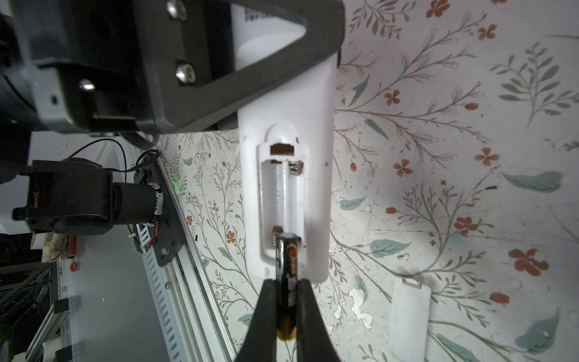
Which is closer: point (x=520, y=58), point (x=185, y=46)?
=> point (x=185, y=46)
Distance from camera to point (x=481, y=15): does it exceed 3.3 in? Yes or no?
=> yes
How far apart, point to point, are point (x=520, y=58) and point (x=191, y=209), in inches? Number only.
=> 15.2
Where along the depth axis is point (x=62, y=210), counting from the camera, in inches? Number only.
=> 9.5
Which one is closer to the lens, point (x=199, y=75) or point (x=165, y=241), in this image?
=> point (x=199, y=75)
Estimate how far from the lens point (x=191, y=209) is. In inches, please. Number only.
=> 12.5
